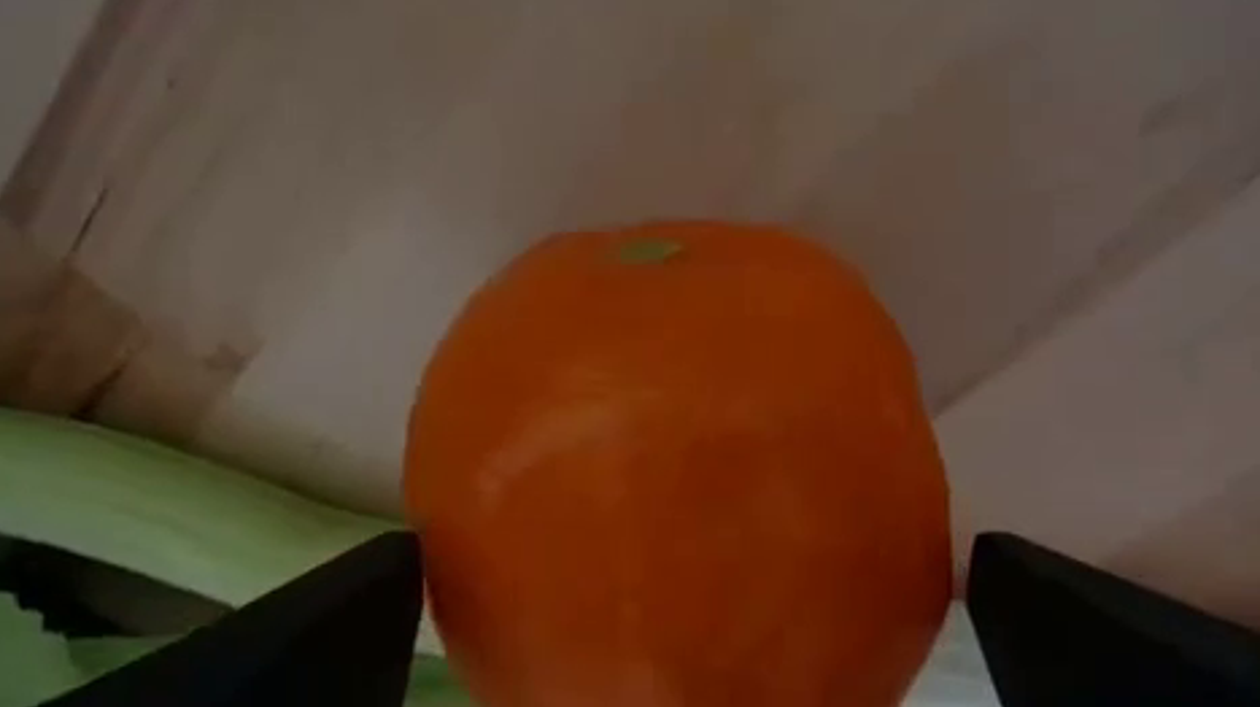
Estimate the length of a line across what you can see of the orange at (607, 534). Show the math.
True size ≈ 6.4 cm
Edge pixels: (426, 584), (937, 445)
Size in pixels = √((937 - 426)² + (584 - 445)²) = 530 px
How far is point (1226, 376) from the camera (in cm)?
14.7
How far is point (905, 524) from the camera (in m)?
0.099
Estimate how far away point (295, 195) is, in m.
0.141
